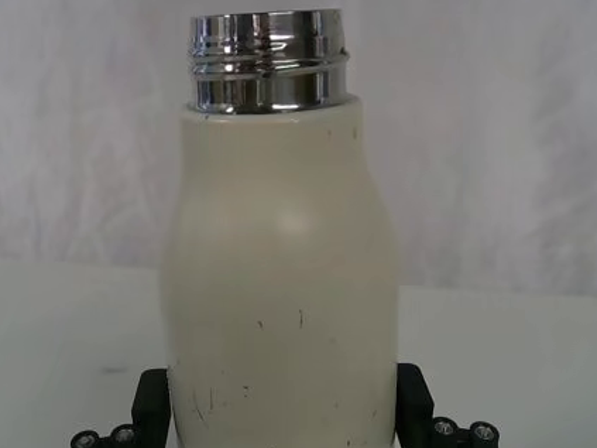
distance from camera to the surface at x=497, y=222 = 520 mm
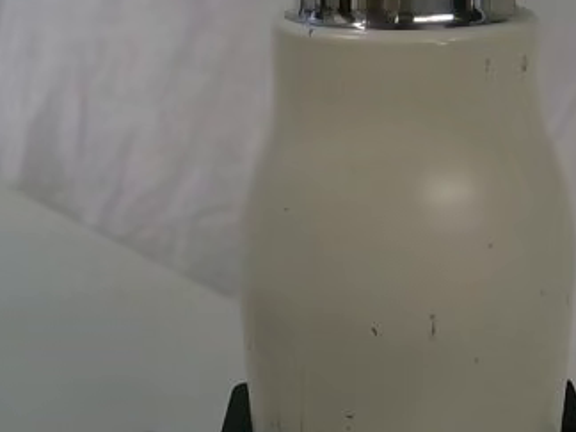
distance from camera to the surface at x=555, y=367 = 131 mm
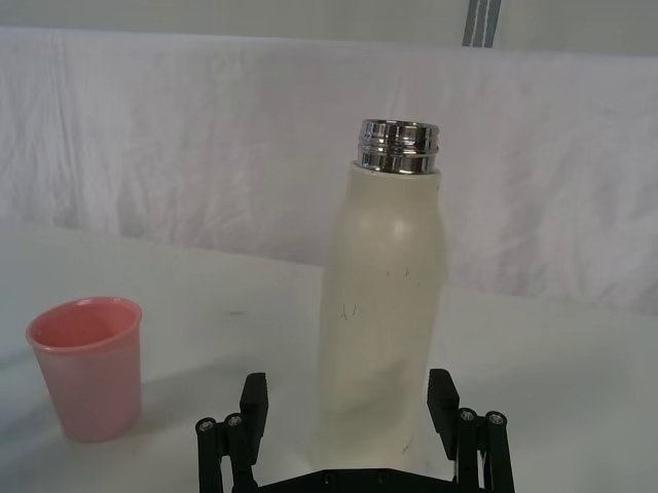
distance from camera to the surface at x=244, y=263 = 594 mm
